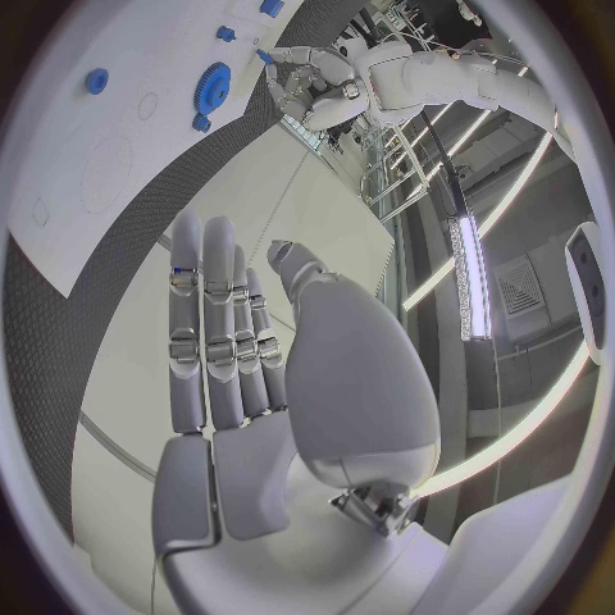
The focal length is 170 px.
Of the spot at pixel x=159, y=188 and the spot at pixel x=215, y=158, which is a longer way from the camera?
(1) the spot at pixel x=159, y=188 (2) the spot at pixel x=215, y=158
(2)

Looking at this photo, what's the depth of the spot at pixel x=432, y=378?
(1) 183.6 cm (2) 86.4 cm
(1)

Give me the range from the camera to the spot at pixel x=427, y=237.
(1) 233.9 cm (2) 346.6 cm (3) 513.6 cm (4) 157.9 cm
(1)

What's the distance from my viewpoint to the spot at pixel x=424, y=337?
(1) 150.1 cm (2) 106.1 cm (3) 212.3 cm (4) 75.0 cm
(3)

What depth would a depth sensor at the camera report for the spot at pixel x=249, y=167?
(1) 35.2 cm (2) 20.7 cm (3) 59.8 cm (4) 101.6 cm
(4)

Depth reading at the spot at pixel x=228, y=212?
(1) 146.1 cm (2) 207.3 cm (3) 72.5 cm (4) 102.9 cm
(4)

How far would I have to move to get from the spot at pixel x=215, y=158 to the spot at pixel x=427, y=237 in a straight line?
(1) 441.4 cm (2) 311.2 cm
(2)

